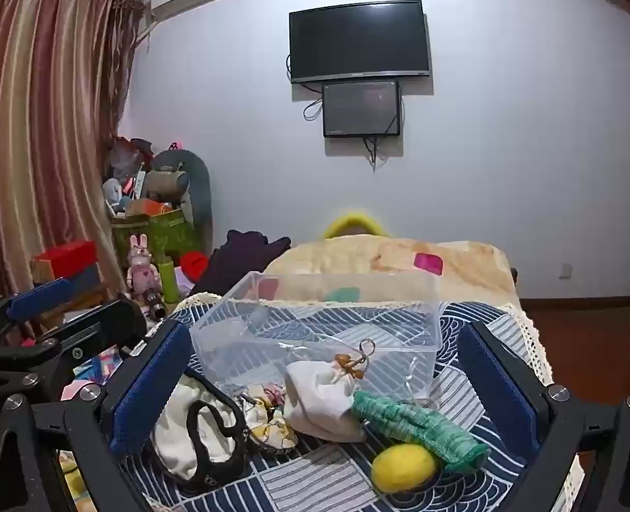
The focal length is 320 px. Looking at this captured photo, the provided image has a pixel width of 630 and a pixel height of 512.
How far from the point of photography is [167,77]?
1.739 meters

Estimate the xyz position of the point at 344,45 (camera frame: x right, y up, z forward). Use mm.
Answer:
(146, 1056, 1350)

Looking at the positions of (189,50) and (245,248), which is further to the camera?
(189,50)

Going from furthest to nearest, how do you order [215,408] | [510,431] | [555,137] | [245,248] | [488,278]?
[555,137] → [245,248] → [488,278] → [215,408] → [510,431]

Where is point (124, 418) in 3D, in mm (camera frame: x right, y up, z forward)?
(-50, -43, 65)

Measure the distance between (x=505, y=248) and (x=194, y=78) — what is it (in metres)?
2.107

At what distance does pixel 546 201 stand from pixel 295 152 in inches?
55.19

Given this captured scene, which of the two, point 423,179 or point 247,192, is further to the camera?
point 247,192

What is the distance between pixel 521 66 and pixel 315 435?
1.791 meters

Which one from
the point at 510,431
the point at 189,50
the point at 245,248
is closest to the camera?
the point at 510,431

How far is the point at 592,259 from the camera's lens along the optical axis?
134.0 centimetres

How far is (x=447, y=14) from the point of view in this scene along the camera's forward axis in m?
1.189

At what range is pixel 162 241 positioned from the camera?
5.237ft

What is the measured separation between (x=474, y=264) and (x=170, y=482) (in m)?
0.870

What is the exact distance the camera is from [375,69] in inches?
53.33

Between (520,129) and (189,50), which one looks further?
(189,50)

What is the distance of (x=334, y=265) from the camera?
2.878 ft

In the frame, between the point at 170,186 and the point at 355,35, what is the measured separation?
1.331 metres

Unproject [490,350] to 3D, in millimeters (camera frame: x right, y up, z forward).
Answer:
(56, -31, 88)

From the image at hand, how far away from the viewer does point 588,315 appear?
4.497 feet

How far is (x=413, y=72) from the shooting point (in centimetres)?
130.6

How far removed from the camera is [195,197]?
176.5cm

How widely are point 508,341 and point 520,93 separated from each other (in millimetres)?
1525
